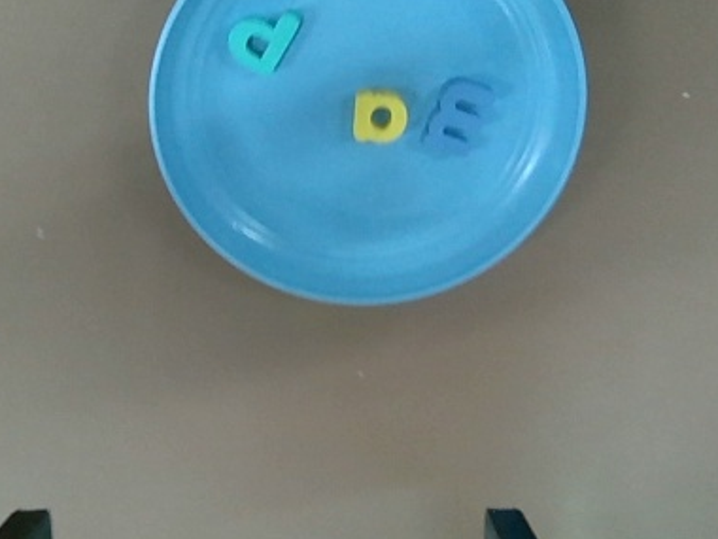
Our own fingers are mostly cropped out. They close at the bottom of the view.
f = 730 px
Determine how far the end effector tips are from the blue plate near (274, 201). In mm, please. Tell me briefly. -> The fingertips are 223 millimetres from the blue plate near (274, 201).
